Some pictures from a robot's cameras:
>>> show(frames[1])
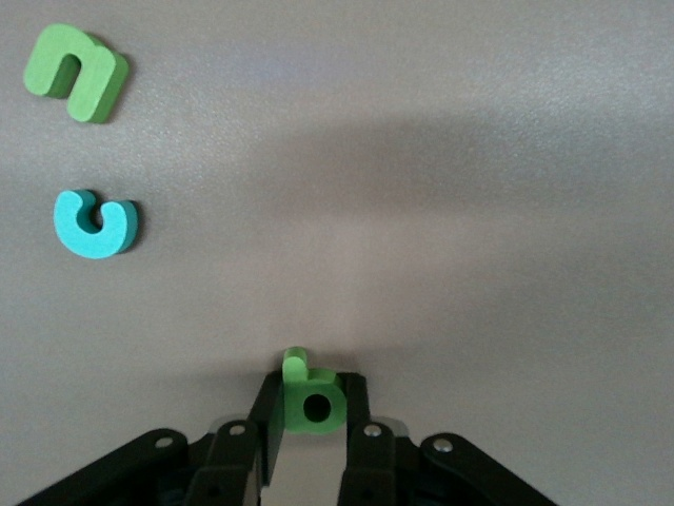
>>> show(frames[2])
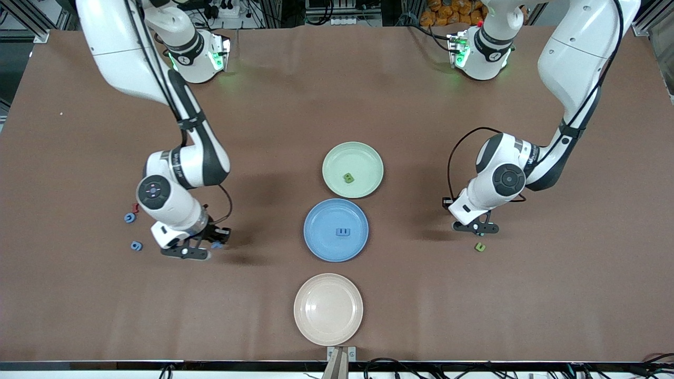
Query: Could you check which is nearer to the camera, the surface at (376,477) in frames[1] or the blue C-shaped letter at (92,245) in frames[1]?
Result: The surface at (376,477) in frames[1]
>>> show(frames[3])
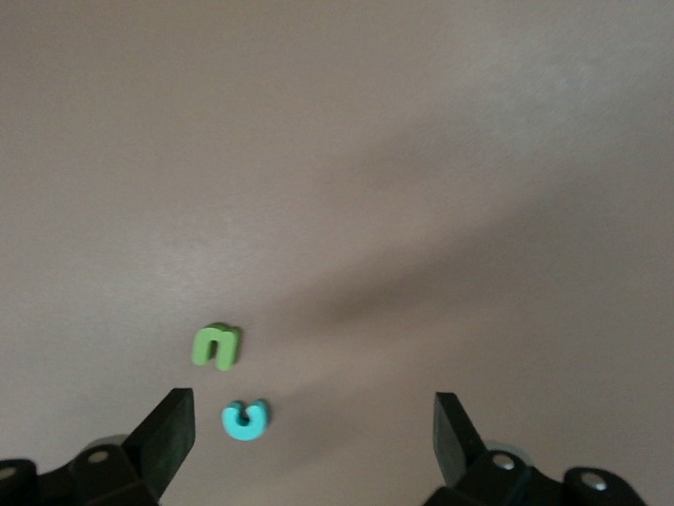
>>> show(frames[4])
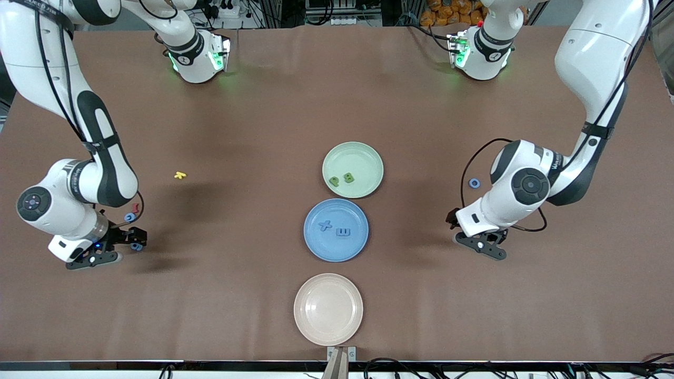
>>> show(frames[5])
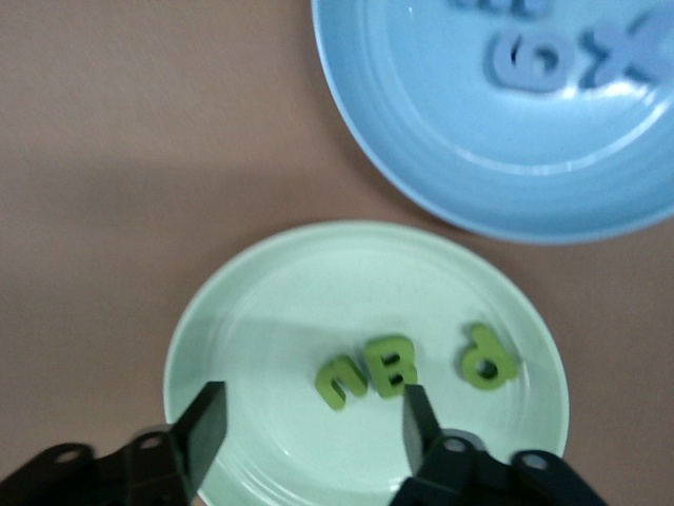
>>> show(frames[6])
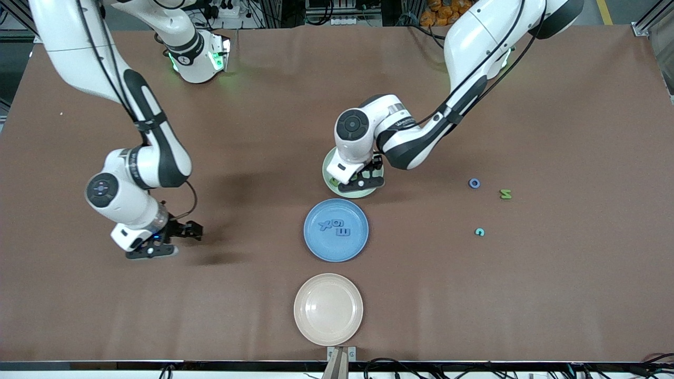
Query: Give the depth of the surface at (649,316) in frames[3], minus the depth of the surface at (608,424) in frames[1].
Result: 2.8 in
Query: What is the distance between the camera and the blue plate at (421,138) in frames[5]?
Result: 7.1 in
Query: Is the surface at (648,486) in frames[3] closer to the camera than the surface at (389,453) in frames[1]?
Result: No
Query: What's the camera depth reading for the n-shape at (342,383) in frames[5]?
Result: 8.6 in
